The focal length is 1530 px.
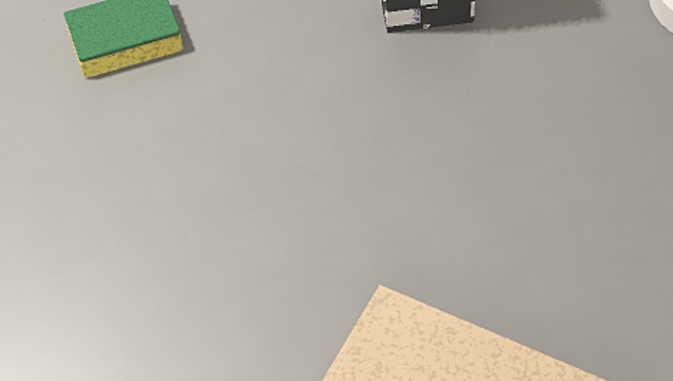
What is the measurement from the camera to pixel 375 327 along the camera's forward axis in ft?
3.999

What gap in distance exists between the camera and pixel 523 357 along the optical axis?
1.197 metres

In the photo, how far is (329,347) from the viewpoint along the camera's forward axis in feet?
4.076

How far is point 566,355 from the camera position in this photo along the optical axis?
4.026 feet

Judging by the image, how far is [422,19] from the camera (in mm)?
1422

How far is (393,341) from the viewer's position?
1.210 m

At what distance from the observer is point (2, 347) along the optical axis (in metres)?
1.257
